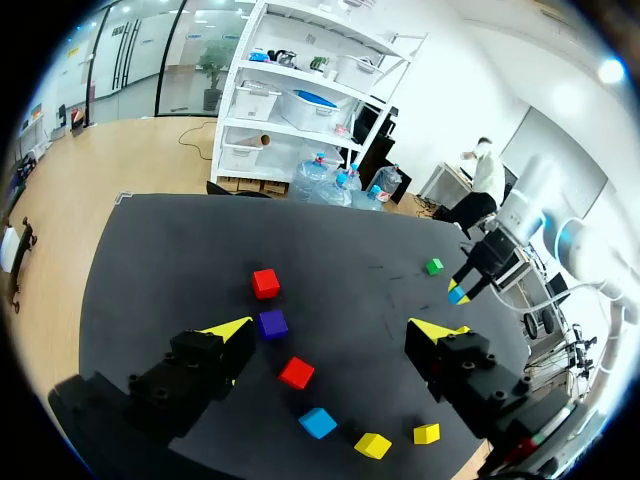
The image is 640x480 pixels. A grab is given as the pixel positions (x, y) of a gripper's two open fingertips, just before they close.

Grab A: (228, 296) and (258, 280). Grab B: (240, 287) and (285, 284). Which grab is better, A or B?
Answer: B

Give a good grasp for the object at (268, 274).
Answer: [[239, 274], [289, 301]]

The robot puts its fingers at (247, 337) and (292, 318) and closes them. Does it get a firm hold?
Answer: Yes

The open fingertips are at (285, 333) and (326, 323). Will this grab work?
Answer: No

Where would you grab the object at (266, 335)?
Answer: [[251, 331], [288, 324]]

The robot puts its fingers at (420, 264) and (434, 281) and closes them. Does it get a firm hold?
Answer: No

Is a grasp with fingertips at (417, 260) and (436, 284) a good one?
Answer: No

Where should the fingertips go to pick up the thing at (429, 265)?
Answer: [[425, 260], [438, 277]]

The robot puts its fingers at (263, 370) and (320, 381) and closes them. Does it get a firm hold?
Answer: Yes

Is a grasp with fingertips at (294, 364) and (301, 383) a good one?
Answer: No

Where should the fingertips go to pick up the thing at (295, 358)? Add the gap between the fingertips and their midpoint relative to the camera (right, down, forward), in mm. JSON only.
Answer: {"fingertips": [[275, 363], [311, 384]], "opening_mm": 53, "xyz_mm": [-45, 162, 224]}

